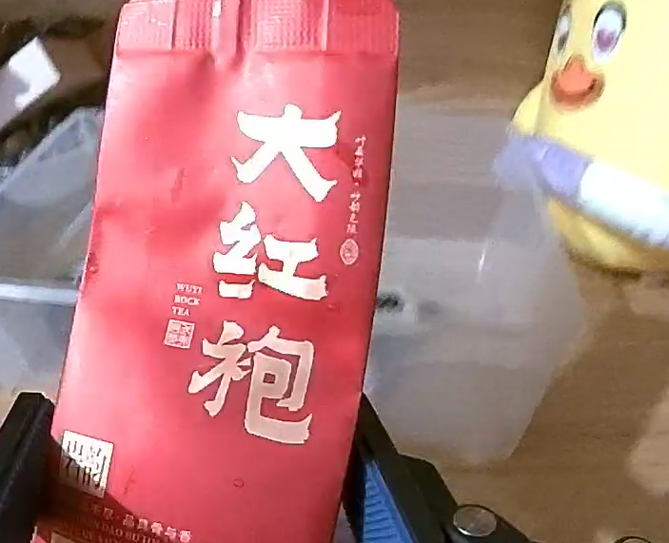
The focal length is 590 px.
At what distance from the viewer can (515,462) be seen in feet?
0.748

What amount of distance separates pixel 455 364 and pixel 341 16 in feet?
0.434

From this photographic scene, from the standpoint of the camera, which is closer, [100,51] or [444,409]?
[444,409]

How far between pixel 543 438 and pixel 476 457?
3.3 cm

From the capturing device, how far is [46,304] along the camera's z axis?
201mm

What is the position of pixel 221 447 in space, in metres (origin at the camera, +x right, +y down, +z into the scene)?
(-0.018, 0.029, 0.092)

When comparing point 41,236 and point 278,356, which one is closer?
point 278,356

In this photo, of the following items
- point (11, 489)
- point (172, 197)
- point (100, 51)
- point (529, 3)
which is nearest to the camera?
point (11, 489)

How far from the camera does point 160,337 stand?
0.097m

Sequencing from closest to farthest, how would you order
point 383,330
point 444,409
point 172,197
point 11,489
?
point 11,489
point 172,197
point 383,330
point 444,409

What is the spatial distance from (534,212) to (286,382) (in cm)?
18.6

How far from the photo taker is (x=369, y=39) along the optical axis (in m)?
0.093

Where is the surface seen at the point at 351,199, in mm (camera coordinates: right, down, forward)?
(3, -12, 95)

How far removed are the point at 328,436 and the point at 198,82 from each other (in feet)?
0.212

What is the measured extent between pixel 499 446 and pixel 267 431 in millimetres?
160

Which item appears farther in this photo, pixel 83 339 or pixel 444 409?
pixel 444 409

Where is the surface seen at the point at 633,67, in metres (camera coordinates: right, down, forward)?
(0.149, -0.093, 0.245)

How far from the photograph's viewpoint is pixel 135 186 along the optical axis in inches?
3.93

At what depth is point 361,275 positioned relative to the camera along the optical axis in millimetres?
96

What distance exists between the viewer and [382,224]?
96mm

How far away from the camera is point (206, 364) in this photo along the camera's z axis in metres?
0.095

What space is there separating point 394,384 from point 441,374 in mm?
18

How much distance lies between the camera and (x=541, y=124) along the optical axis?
0.313 metres
